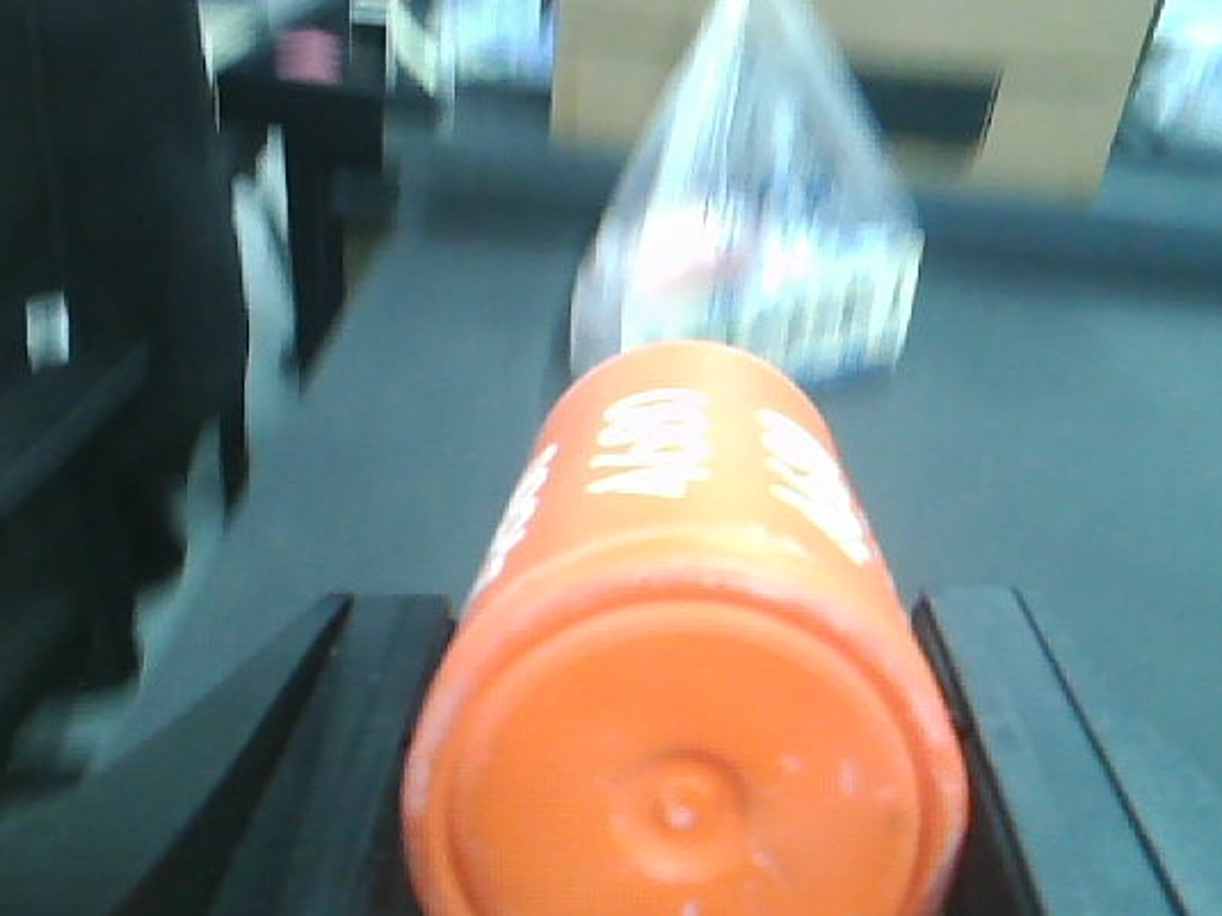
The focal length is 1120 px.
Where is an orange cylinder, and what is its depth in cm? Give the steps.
Location: (686, 601)
Edges: (453, 640), (917, 640)
Apparent size = 917 − 453 = 464 px
Physical size ≈ 3.6 cm
Depth = focal length × physical size / apparent size = 1120 × 3.6 / 464 = 8.7 cm
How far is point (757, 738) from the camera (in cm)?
8.3
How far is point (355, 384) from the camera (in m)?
0.741
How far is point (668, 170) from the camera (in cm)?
68.1
